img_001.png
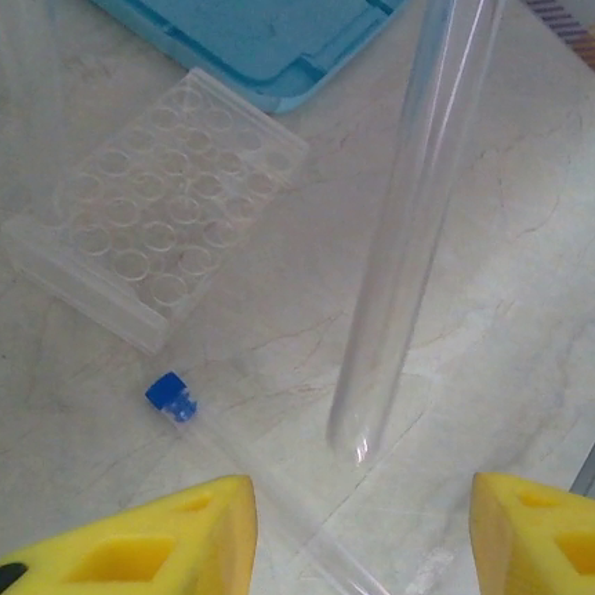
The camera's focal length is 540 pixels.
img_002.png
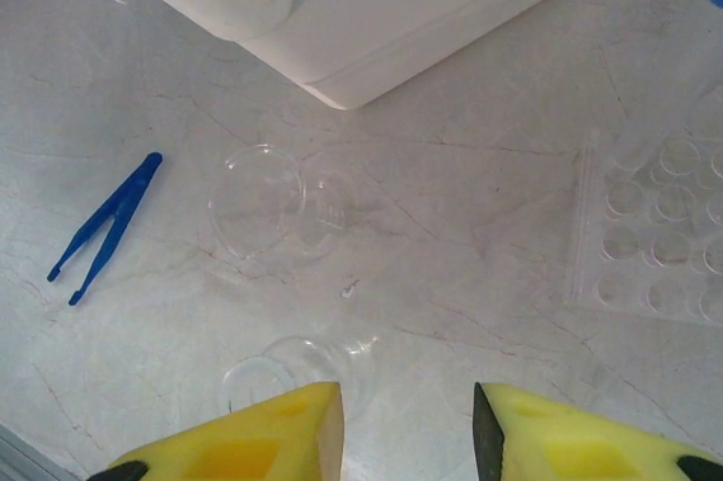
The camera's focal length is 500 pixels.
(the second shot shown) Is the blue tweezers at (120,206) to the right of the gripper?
No.
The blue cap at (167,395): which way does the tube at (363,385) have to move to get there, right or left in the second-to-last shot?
left
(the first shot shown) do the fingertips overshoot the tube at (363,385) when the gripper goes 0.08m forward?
No.
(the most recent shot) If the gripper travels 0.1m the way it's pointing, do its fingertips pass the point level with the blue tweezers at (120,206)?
No.
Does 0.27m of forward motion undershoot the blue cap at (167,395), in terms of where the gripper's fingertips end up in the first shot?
No.
